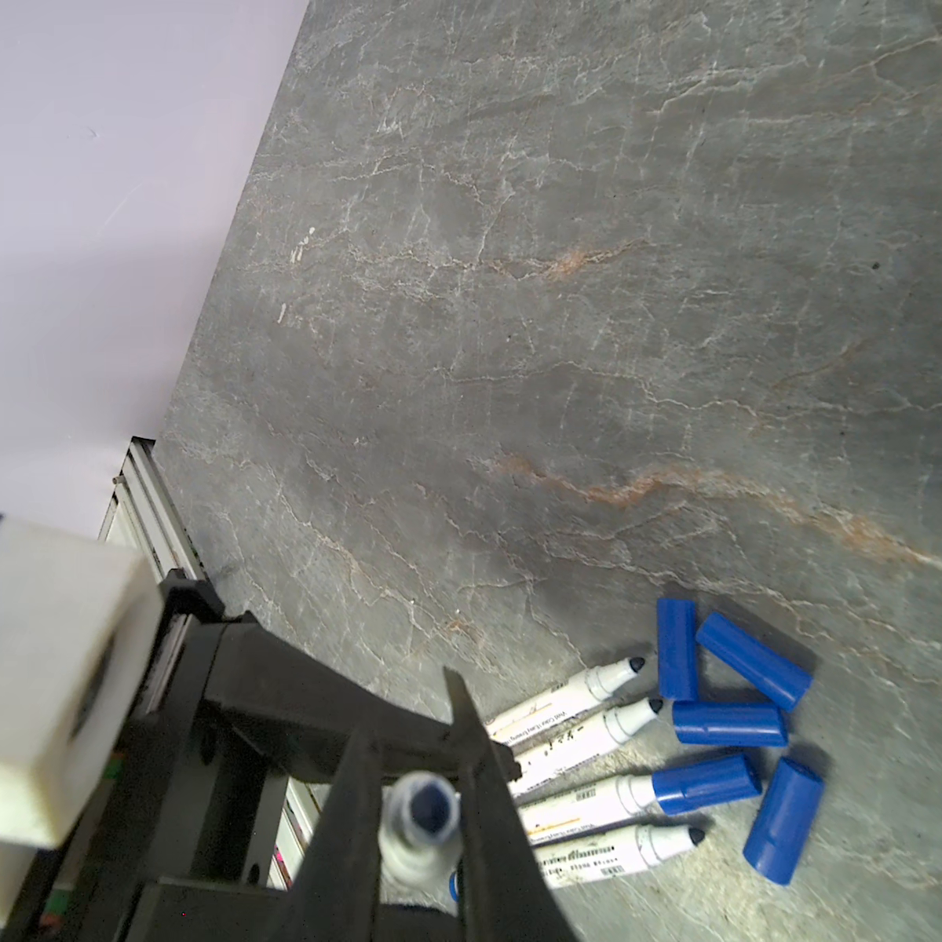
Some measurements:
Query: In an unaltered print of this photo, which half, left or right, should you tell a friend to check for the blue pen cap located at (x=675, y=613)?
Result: Right
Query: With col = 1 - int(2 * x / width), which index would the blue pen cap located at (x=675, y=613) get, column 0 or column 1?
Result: Column 0
